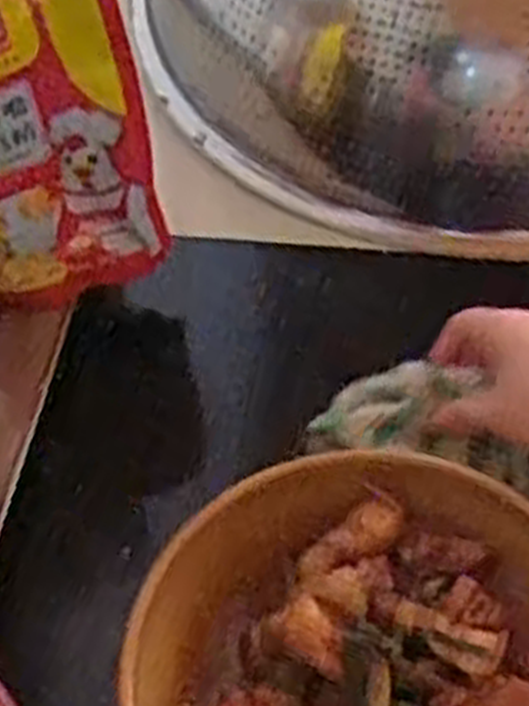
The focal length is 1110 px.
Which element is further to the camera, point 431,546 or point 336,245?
point 336,245

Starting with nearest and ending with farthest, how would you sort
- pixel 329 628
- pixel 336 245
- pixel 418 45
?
1. pixel 329 628
2. pixel 418 45
3. pixel 336 245

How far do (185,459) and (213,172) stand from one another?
207 mm

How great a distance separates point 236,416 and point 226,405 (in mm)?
11

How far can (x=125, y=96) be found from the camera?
631mm

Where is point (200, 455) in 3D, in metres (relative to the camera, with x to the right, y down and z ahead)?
(-0.045, 0.074, 0.803)

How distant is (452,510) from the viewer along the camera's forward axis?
547mm

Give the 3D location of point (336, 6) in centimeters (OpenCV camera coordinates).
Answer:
(4.8, -22.8, 74.3)

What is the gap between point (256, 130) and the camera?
804mm

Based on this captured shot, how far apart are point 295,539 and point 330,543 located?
1.8cm

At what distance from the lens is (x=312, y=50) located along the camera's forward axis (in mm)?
753

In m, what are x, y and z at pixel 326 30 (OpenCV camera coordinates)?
(0.042, -0.211, 0.739)

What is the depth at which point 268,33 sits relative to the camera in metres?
0.759

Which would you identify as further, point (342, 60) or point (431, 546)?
point (342, 60)

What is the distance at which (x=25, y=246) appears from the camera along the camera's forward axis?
0.680 m

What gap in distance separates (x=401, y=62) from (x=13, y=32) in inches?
9.34

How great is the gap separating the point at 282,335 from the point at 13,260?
20.0 cm

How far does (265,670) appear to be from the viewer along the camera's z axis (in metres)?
0.522

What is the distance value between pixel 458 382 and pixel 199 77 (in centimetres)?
34.4

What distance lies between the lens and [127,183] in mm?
669

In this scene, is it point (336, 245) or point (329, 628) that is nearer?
point (329, 628)

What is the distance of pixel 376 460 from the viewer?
557 millimetres

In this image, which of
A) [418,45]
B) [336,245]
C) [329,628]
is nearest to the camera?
[329,628]
